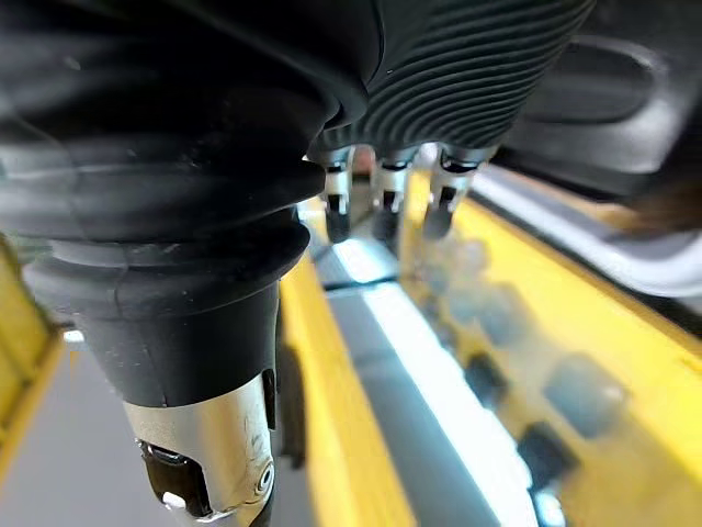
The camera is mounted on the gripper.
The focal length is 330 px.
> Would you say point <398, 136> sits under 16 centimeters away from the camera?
Yes
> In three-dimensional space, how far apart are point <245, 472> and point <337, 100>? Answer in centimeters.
7 centimeters
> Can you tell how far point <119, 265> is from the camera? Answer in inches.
2 inches
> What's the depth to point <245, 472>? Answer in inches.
3 inches
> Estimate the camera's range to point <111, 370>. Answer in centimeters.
6 centimeters
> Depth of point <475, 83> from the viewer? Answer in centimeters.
7 centimeters
